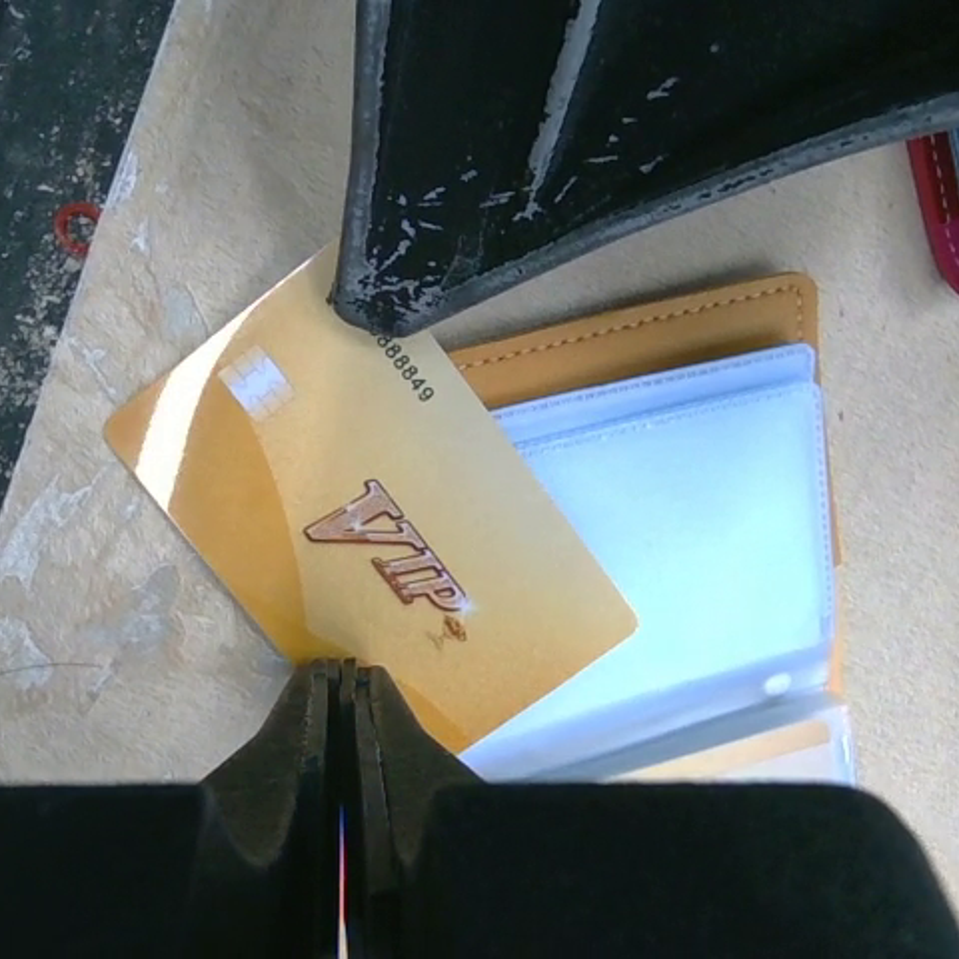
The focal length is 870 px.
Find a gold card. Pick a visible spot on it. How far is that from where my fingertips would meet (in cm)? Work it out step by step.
Where the fingertips would meet: at (341, 703), depth ≈ 14.6 cm
Gold card: at (312, 444), depth ≈ 14.6 cm
Forward = object depth − fingertip depth = 14.6 − 14.6 = 0.0 cm
Right of the fingertips ≈ -0.5 cm
Down from the fingertips ≈ -4.4 cm
Straight-line distance = √(forward² + right² + down²) = √(0.0² + (-0.5)² + (-4.4)²) = 4.4 cm
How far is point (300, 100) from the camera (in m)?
0.142
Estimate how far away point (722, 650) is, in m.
0.165
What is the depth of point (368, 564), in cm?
15.0
